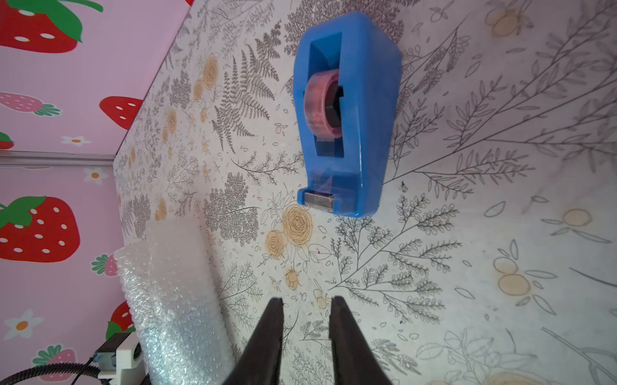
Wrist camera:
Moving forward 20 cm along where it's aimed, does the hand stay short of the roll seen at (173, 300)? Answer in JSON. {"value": false}
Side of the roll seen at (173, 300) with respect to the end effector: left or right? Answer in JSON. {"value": "left"}
